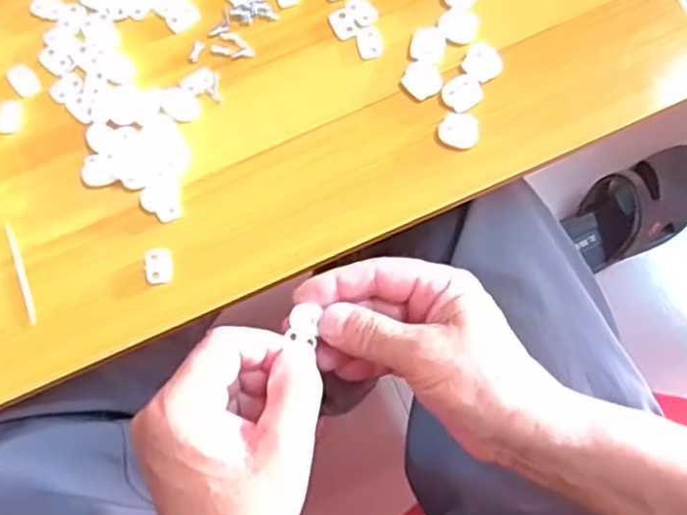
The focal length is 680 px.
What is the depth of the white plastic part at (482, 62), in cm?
40.6
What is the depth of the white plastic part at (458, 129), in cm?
40.0
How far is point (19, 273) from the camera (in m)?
0.389
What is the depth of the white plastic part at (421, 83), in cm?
40.7
